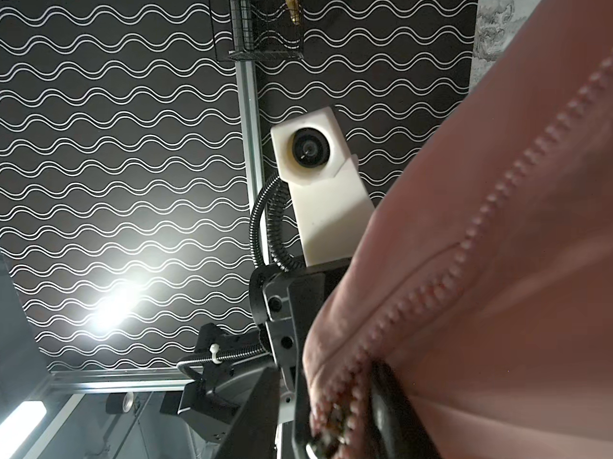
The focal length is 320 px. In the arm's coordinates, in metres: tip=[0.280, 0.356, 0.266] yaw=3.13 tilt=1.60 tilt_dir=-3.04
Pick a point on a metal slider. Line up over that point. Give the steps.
Metal slider: at (323, 448)
Spot straight below the gripper: (321, 383)
Offset right in the image ≈ -0.012 m
Offset up in the image ≈ 0.008 m, after correcting for the viewing angle (in raw pixels, the point is below the landing spot)
Image right, in the arm's axes = (cos(yaw), sin(yaw)) = (cos(3.13), sin(3.13)) = (-1.000, 0.012)
Image up, in the arm's axes = (-sin(yaw), cos(yaw)) = (-0.012, -1.000)
Move = offset right × image right + offset up × image up = -0.012 × (-1.000, 0.012) + 0.008 × (-0.012, -1.000) = (0.012, -0.008) m
Goal = tip + move = (0.280, 0.356) + (0.012, -0.008) = (0.292, 0.348) m
Distance to move = √(0.012² + (-0.008)²) = 0.014 m
Lined up to begin with (within 0.02 m)? 0.014 < 0.02, so yes
